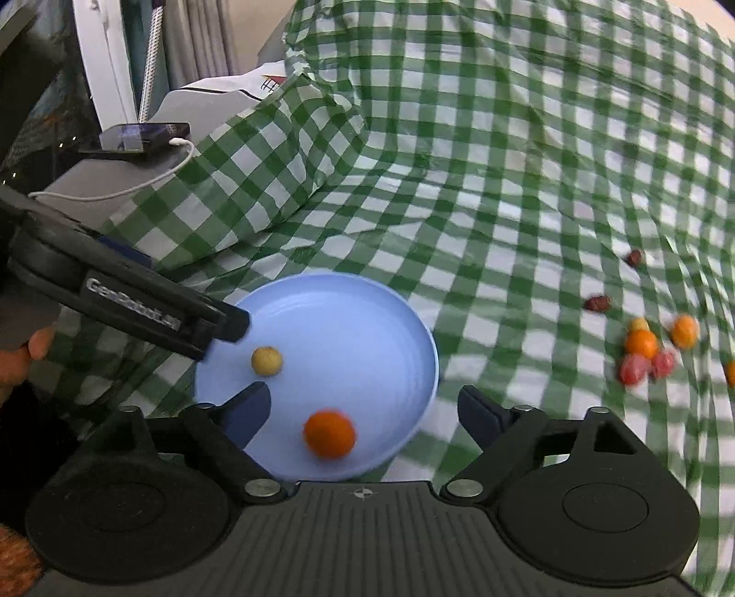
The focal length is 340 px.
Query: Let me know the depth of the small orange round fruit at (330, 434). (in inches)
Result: Its depth is about 8.6 inches.
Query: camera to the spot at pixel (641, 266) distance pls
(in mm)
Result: About 361 millimeters from the camera.
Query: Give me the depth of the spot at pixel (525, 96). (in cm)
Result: I'd say 42.0 centimeters.
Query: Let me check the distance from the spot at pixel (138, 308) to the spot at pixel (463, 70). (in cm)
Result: Roughly 57.2 centimeters.
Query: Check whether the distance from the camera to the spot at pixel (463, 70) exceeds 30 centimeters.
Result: Yes
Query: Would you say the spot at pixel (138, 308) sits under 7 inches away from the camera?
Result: Yes
